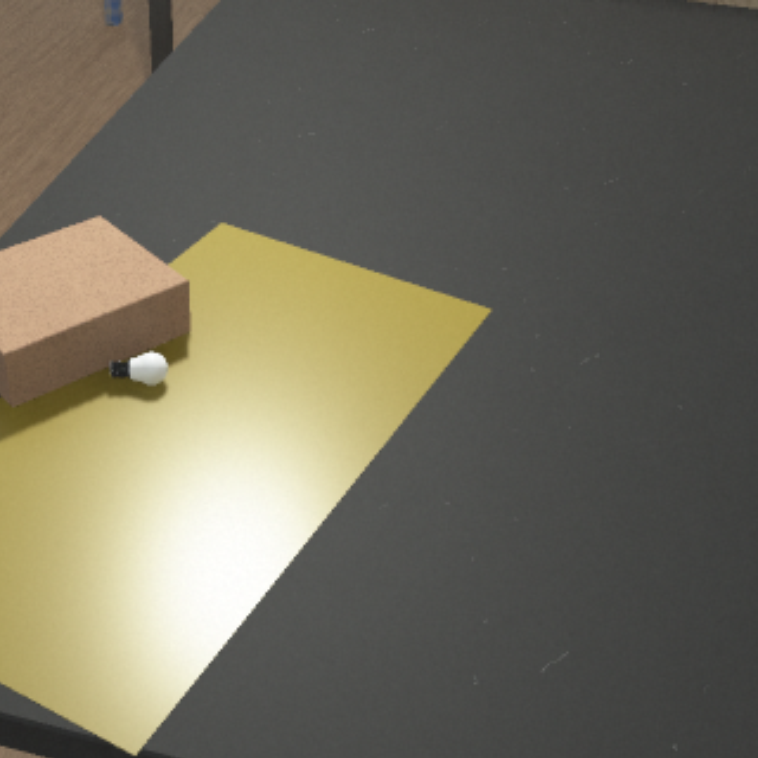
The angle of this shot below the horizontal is 37°.
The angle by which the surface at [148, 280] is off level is 1°.
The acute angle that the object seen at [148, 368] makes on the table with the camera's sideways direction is 9°.
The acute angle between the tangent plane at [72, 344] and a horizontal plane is 90°.
